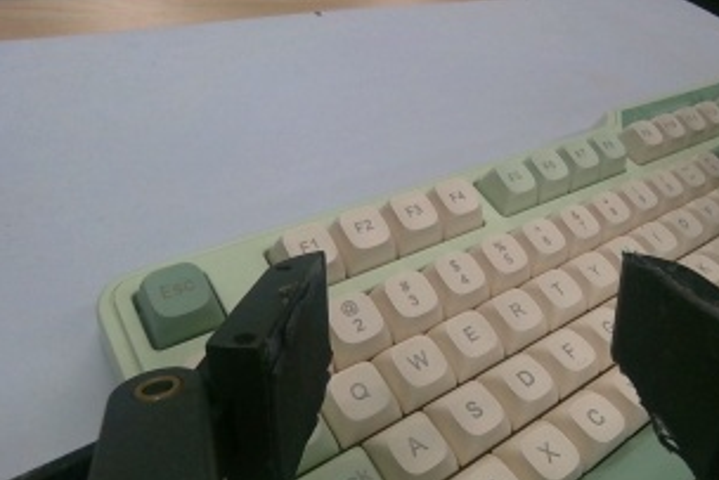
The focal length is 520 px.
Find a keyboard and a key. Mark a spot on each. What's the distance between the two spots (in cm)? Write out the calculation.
Keyboard: pixel (486, 457), depth ≈ 12.8 cm
Key: pixel (407, 450), depth ≈ 12.3 cm
Offset in the image plane ≈ 2.0 cm
Depth offset = 12.8 − 12.3 = 0.5 cm
Distance = √(offset in the image plane² + depth offset²) = √(2.0² + 0.5²) = 2.1 cm
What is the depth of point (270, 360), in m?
0.071
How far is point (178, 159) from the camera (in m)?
0.224
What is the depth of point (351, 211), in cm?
16.1
